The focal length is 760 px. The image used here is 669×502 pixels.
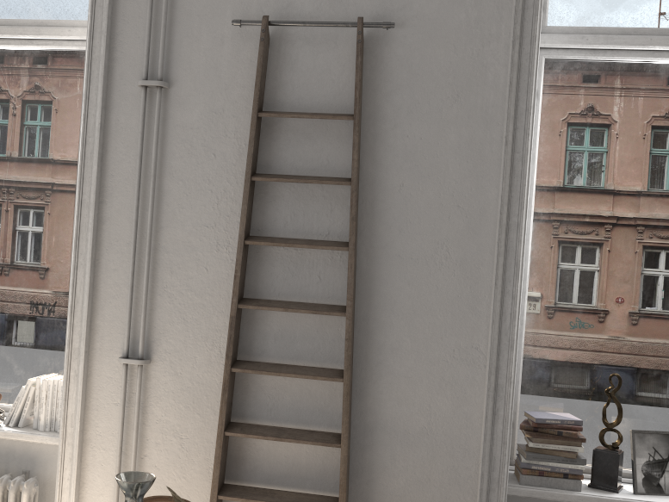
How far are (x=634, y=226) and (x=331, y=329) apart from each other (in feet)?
4.77

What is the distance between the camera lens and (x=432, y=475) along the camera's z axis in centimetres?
302

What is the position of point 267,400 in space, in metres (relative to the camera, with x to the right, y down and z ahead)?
(-0.28, 0.61, 3.10)

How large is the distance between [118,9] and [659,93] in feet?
7.82

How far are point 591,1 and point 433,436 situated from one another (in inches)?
80.8

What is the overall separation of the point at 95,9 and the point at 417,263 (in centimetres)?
174

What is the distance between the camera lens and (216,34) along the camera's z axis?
3173 mm

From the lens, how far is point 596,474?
326cm

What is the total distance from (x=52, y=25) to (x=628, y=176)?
9.33 ft

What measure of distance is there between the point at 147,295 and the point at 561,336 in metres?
1.84

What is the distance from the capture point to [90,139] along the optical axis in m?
3.22

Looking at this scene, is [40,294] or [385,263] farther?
[40,294]

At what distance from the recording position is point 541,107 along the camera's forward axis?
3.51 metres

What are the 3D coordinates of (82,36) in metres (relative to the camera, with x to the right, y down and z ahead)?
(-1.24, -1.06, 3.73)

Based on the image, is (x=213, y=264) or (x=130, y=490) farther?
(x=213, y=264)

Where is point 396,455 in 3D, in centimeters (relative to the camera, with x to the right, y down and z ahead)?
(25, 81, 304)

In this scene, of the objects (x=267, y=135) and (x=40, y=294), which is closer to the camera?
(x=267, y=135)

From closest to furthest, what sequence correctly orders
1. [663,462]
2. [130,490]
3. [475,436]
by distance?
1. [130,490]
2. [475,436]
3. [663,462]

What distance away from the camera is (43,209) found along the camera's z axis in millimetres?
3776

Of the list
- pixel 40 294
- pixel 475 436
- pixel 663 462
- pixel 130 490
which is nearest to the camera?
pixel 130 490

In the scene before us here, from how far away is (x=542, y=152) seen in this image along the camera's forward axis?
3.51m

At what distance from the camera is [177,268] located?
3.16 m

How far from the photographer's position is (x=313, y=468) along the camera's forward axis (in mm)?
3074
